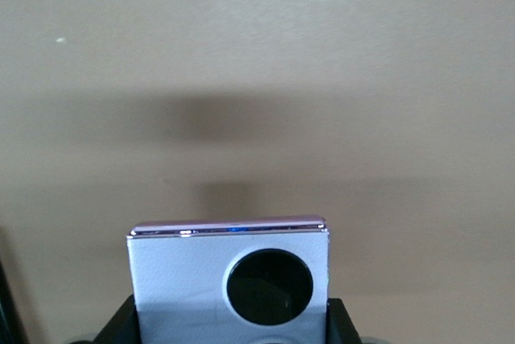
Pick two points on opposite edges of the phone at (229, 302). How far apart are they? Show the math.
True size: about 7.2 cm
Opposite edges: (135, 302), (326, 302)
Size in pixels = 326 - 135 = 191 px
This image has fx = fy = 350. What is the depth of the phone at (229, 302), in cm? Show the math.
Depth = focal length * true size / size in pixels = 350 * 7.2 / 191 = 13.2 cm
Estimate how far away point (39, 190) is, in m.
0.222
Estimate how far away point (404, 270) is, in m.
0.249
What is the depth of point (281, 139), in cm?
21.7
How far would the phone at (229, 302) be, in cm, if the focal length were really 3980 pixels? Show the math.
Depth = focal length * true size / size in pixels = 3980 * 7.2 / 191 = 150.0 cm
